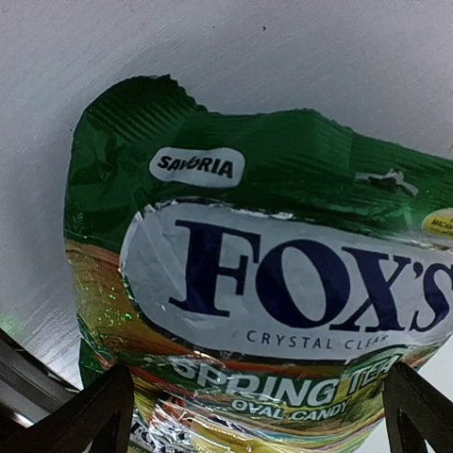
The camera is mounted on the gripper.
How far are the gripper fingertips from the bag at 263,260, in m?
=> 0.053
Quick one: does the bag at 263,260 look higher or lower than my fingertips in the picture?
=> higher
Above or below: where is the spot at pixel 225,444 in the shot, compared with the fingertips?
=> below
